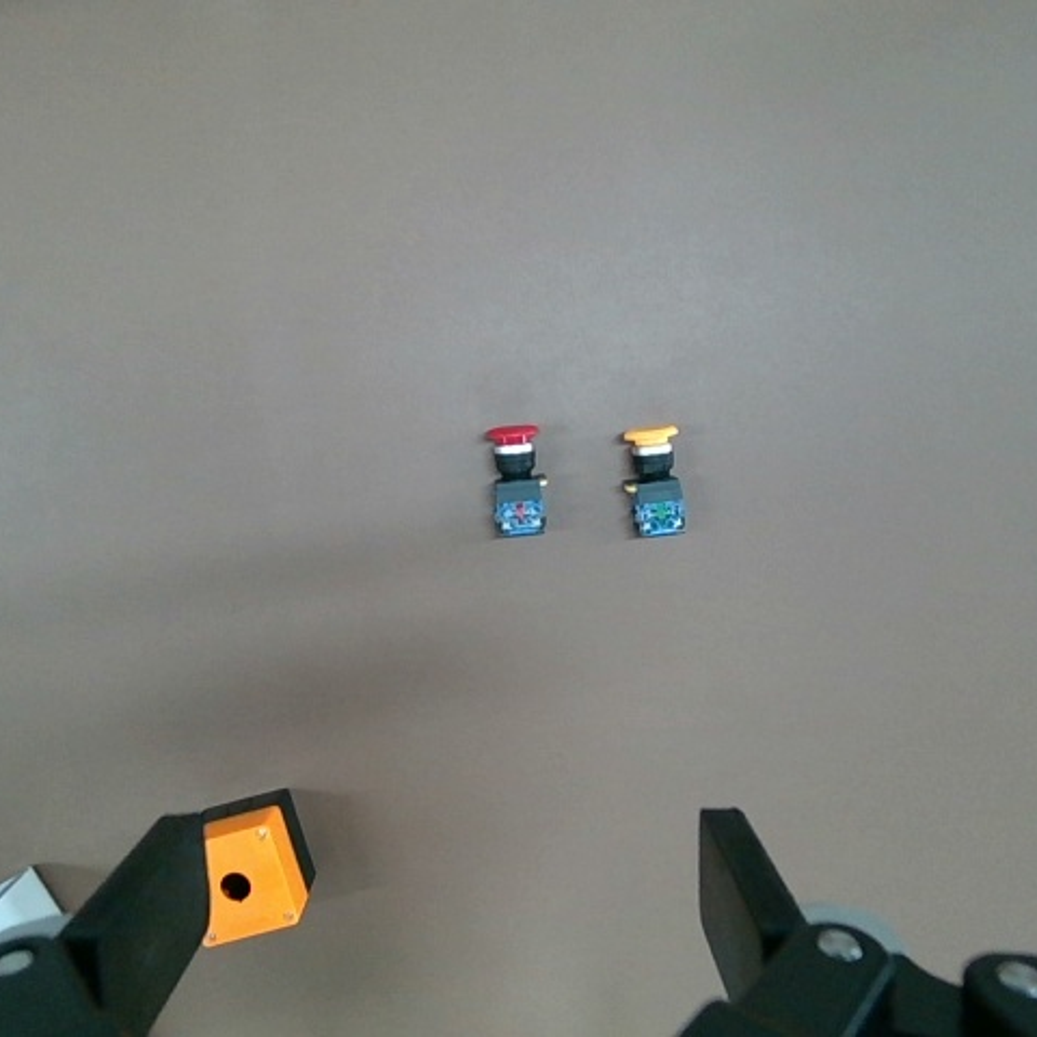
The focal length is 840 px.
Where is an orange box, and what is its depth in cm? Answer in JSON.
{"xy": [256, 871], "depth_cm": 58.7}
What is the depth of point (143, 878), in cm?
12.5
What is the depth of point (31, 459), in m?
0.611
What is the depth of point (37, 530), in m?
0.618
